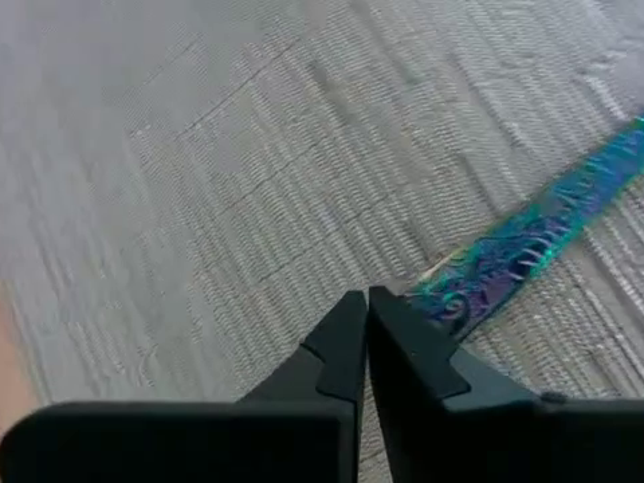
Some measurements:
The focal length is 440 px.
[request] For this image, determine the depth of the shiny blue-green utensil at (585, 188). Measure in meters.
[reply] 0.099 m
[request] How far back from the lens is the surface at (624, 263) in meters?
[reply] 0.095 m
[request] How far is the surface at (78, 273) from me, looking through this camera in meters?
[reply] 0.149 m
